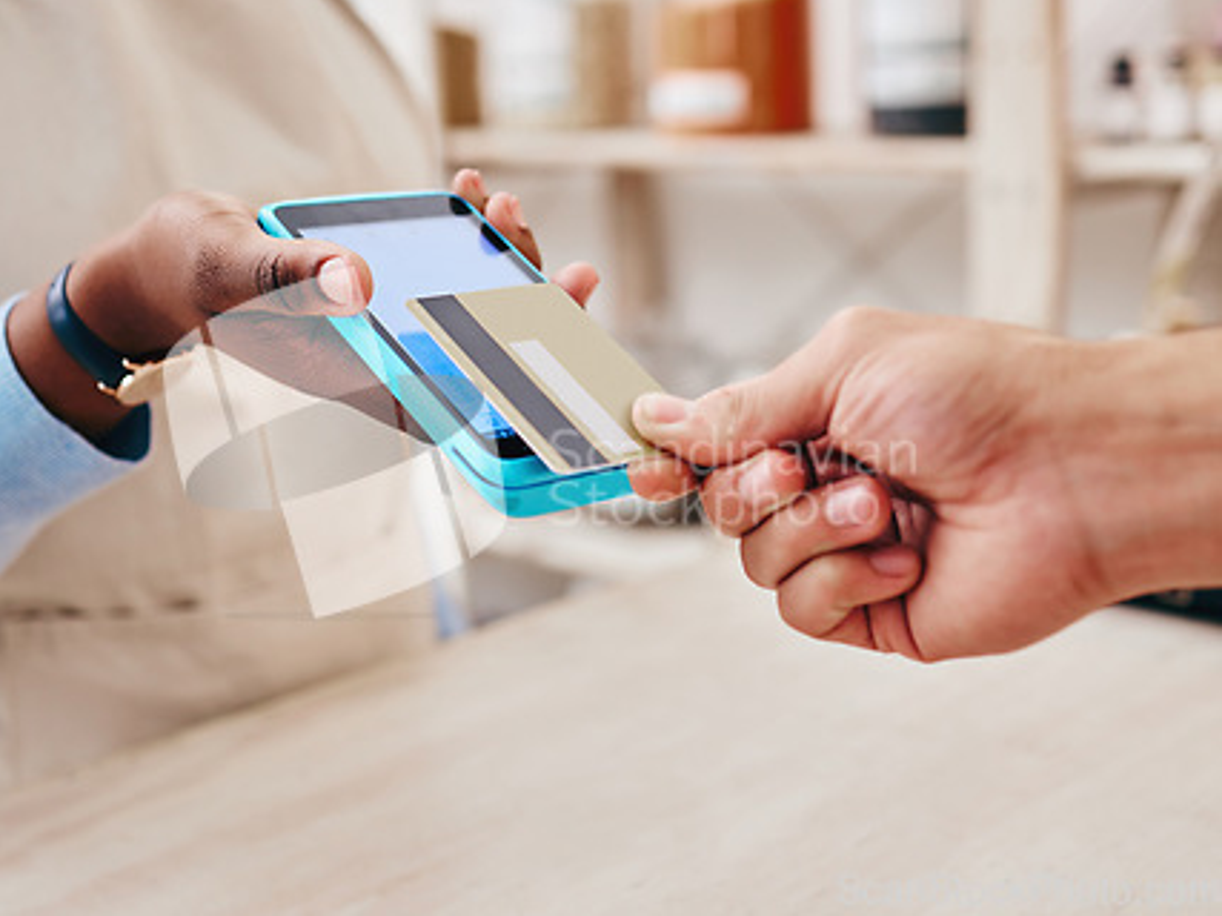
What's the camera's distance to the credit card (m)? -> approx. 0.579 metres
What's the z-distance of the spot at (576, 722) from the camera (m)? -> approx. 0.826 metres
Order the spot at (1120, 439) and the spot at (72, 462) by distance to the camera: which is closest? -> the spot at (1120, 439)
